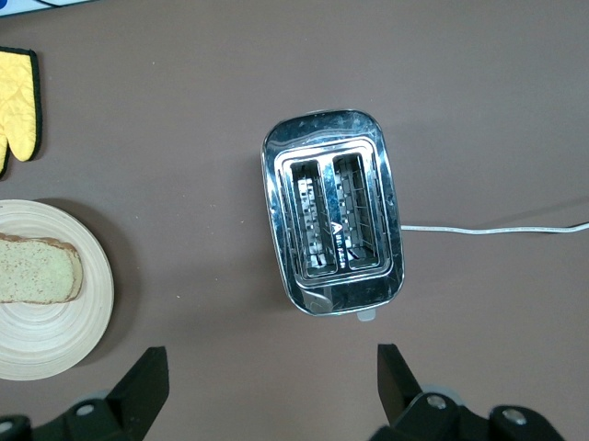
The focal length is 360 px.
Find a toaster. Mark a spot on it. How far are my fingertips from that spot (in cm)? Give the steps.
Where the fingertips would meet: at (273, 351), depth ≈ 16.4 cm
Toaster: at (328, 178), depth ≈ 43.0 cm
Forward = object depth − fingertip depth = 43.0 − 16.4 = 26.6 cm
Right of the fingertips ≈ 4.8 cm
Down from the fingertips ≈ -11.2 cm
Total distance = √(forward² + right² + down²) = √(26.6² + 4.8² + (-11.2)²) = 29.3 cm
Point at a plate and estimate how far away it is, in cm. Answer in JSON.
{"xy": [46, 339], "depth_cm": 60.6}
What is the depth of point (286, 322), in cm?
61.9
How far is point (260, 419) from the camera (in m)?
0.630
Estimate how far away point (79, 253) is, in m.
0.589
